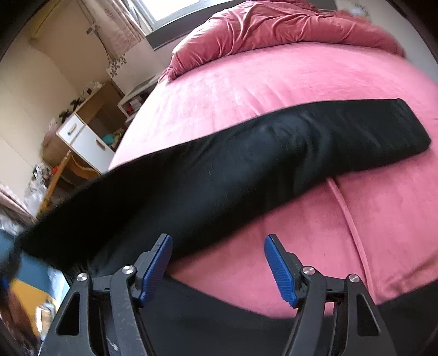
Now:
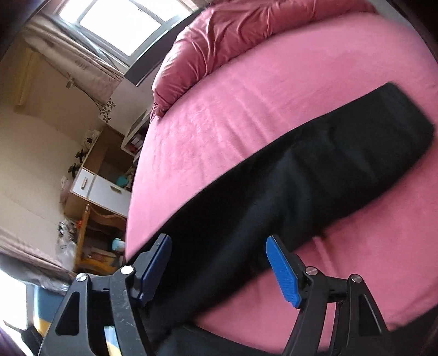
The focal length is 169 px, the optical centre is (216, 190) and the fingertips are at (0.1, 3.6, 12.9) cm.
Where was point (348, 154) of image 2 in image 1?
[360, 129]
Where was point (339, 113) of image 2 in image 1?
[354, 103]
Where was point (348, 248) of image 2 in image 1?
[360, 199]
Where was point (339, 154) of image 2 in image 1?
[352, 128]
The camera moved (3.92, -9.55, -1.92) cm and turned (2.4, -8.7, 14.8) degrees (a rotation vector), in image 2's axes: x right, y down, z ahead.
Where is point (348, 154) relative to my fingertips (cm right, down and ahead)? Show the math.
Match in image 1: (360, 129)
Lens distortion: too large to triangulate
Estimated depth ≈ 16.0 cm
Right of the camera ≈ 16.5 cm
Down from the camera ≈ -4.6 cm
From the fingertips = (right, down, depth) − fingertips = (16.5, -4.6, 16.0) − (0.1, 3.6, 12.9) = (16.4, -8.2, 3.1) cm
Between the fingers? no
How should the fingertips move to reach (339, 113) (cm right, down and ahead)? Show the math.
Match in image 1: (354, 103)
Lens distortion: too large to triangulate
Estimated depth ≈ 18.7 cm
Right of the camera ≈ 18.9 cm
Down from the camera ≈ -11.8 cm
From the fingertips = (right, down, depth) − fingertips = (18.9, -11.8, 18.7) − (0.1, 3.6, 12.9) = (18.8, -15.4, 5.8) cm
Between the fingers? no
